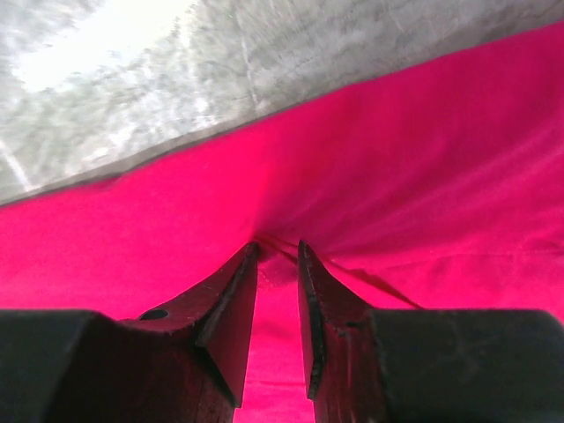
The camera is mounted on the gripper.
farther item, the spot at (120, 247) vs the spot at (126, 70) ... The spot at (120, 247)
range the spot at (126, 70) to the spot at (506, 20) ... 12.0 cm
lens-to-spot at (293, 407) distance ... 23.3 cm
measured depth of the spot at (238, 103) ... 12.0 cm
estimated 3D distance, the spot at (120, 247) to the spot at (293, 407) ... 16.2 cm
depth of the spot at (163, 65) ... 11.2 cm
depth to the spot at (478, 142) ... 11.6 cm
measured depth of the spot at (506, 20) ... 10.3 cm
